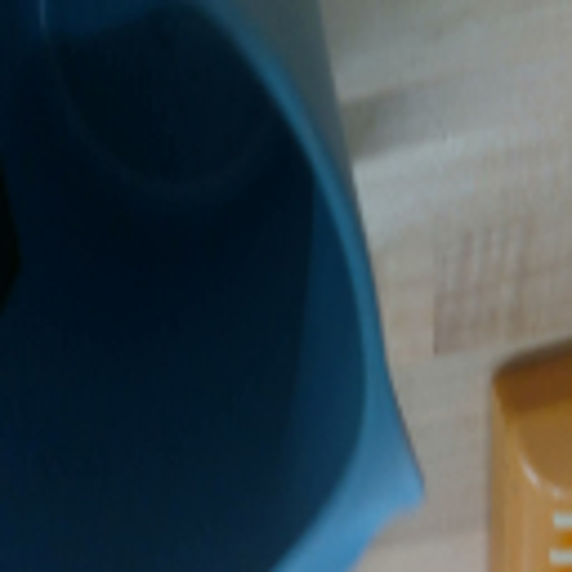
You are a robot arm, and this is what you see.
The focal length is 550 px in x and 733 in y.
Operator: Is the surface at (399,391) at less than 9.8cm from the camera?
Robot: Nope.
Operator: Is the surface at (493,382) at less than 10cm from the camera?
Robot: Nope.
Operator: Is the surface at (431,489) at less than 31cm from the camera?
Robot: Yep.
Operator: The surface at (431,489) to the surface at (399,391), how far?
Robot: 0.044m.
